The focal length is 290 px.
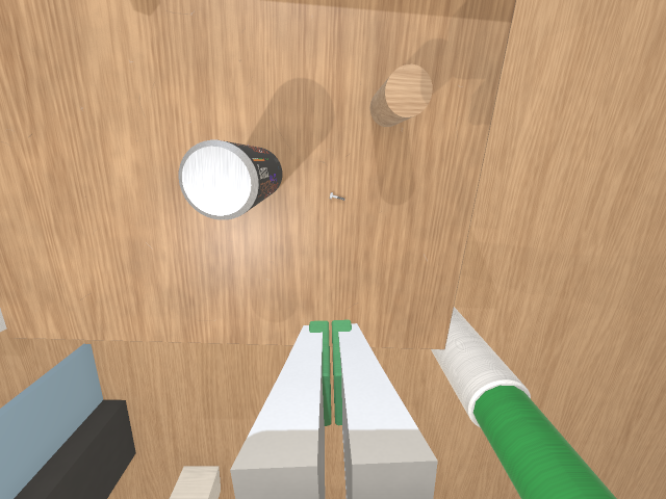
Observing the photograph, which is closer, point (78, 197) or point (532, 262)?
point (78, 197)

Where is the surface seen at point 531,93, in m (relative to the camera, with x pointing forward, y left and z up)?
(1.061, -0.729, 0.576)

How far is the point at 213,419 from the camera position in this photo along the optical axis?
1.465 meters

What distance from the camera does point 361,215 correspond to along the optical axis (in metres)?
0.338

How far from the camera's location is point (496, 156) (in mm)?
1125

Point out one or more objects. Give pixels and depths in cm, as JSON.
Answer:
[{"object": "can", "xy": [228, 178], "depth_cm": 19.1}, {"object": "cylinder", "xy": [402, 96], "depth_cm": 23.2}]

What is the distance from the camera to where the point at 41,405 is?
3.536ft

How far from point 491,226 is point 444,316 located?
3.259ft

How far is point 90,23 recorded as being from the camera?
0.895 feet

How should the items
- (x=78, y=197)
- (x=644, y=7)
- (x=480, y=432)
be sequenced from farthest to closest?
1. (x=480, y=432)
2. (x=644, y=7)
3. (x=78, y=197)

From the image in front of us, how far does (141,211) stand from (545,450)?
1.676 ft

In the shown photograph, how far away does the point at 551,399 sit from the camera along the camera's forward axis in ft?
4.941

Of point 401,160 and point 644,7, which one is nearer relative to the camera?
point 401,160

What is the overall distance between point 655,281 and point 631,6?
112.4 centimetres

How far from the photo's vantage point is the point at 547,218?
3.967 ft

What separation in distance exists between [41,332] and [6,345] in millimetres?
1471

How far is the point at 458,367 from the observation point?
0.452 m

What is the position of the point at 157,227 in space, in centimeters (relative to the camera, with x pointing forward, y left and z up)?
(33.3, 20.2, 2.6)
